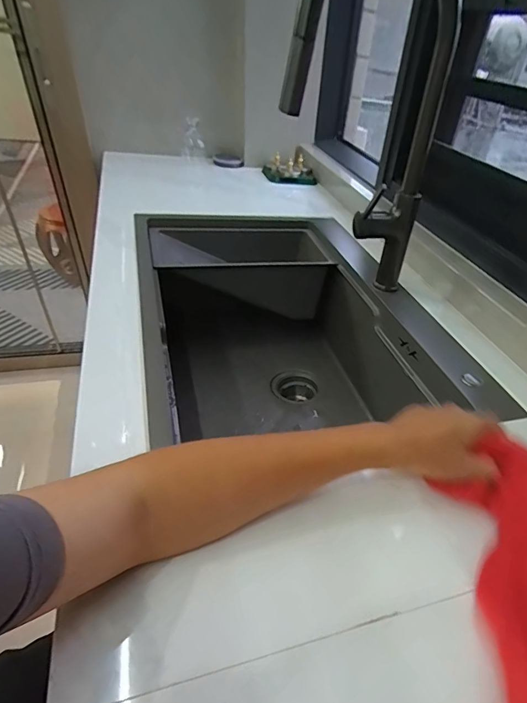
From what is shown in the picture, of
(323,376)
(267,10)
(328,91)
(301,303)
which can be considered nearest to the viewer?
(323,376)

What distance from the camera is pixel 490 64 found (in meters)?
0.864

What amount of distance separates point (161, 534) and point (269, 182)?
1.235m

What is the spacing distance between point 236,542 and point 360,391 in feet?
1.870

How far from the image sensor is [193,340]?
0.969 m

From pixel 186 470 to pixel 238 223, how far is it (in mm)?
811

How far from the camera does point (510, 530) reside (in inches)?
12.08

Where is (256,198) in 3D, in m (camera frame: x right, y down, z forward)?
(-0.008, -0.428, 1.310)

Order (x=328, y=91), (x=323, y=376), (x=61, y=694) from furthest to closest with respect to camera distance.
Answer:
(x=328, y=91), (x=323, y=376), (x=61, y=694)

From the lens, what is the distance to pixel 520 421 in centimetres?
47.8

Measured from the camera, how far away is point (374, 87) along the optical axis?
5.109ft

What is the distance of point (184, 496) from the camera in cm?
30.1

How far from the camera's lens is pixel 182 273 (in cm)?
85.8

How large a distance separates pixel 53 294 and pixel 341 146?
1707 mm

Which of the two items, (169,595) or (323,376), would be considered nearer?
(169,595)

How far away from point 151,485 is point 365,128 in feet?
5.536

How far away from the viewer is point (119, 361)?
0.514 meters

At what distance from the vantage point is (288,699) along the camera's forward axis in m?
0.234

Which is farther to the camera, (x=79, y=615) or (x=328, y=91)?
(x=328, y=91)

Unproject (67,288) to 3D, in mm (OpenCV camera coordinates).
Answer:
(-1036, -291, 2422)

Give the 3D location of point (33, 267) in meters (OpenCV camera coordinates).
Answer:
(-1.208, -0.398, 2.447)

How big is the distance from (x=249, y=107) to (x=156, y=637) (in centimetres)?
142.4

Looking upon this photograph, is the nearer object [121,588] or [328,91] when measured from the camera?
[121,588]
